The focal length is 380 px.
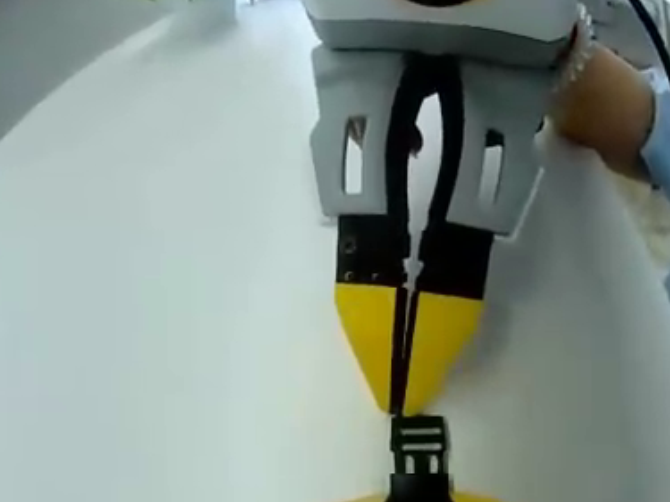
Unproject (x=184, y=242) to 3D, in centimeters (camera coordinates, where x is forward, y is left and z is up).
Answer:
(21.2, 8.9, 0.8)

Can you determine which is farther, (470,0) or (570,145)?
(570,145)

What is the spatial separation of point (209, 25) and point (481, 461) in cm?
88.1

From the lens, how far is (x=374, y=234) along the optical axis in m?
0.127

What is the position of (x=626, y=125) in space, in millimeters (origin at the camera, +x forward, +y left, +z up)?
(205, -201, 104)

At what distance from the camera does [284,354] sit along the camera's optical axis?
155mm

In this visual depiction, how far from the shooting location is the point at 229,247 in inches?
7.98

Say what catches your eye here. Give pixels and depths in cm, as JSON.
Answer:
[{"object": "white bench", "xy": [106, 409], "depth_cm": 14.7}, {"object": "buckle", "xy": [420, 454], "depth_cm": 11.7}]

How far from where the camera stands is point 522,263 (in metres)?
0.171

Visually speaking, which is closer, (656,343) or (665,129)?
(656,343)

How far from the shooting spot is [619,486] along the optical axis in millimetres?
92

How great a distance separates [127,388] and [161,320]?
3.8 centimetres

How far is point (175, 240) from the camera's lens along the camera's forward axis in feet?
0.703

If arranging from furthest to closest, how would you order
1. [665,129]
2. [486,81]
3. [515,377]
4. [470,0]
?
1. [665,129]
2. [515,377]
3. [486,81]
4. [470,0]

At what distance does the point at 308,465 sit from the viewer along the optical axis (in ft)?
0.400

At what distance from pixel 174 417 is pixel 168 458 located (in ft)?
0.060

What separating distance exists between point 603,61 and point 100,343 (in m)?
0.352

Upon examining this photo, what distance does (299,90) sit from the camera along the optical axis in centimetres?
33.4
